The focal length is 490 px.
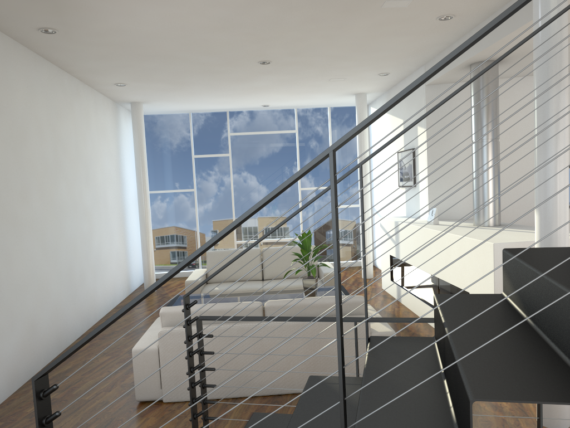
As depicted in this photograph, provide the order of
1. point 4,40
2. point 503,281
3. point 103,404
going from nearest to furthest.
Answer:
point 503,281
point 103,404
point 4,40

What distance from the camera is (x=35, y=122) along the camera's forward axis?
3.81 metres

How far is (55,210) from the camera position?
13.4ft

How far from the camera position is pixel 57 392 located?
10.6 feet

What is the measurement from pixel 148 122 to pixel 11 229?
4.16 m

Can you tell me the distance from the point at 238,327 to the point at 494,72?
9.62 feet

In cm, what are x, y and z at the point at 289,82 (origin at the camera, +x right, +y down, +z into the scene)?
(5, -159, 543)

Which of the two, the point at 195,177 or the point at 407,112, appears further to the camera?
the point at 195,177

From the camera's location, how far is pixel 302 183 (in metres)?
7.42

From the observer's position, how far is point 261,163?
7357mm

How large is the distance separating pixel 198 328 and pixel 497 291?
1959 millimetres

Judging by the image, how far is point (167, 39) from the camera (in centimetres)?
371

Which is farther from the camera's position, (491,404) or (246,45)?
(246,45)

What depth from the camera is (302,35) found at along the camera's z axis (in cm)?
378

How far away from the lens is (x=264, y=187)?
24.2ft

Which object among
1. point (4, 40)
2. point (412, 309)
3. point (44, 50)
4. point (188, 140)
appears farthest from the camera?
point (188, 140)

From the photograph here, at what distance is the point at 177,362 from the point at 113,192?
11.1 ft

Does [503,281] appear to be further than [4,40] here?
No

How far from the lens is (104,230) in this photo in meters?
5.37

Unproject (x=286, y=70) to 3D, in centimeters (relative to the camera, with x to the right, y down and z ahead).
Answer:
(1, -155, 488)

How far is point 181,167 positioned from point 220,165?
0.56 m

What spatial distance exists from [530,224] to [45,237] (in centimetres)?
441

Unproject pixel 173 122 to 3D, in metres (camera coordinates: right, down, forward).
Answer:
(-1.63, -1.53, 7.22)
